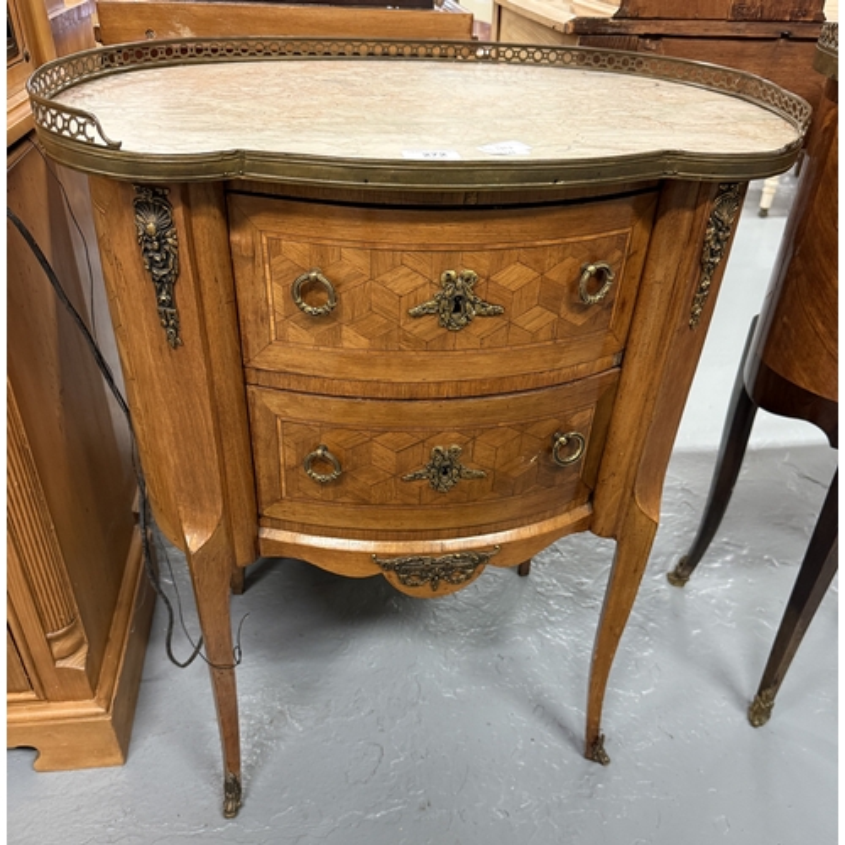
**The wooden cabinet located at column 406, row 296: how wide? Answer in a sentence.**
I'd estimate 60.3 centimetres.

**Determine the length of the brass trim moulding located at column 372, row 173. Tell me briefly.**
Around 57.2 centimetres long.

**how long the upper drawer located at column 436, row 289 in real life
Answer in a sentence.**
It's about 31.0 centimetres long.

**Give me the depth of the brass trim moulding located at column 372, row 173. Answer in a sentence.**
The camera is 86.4 centimetres from the brass trim moulding located at column 372, row 173.

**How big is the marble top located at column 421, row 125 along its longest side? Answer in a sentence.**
It's about 63.5 centimetres long.

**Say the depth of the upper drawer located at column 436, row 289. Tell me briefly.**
About 94.4 centimetres from the camera.

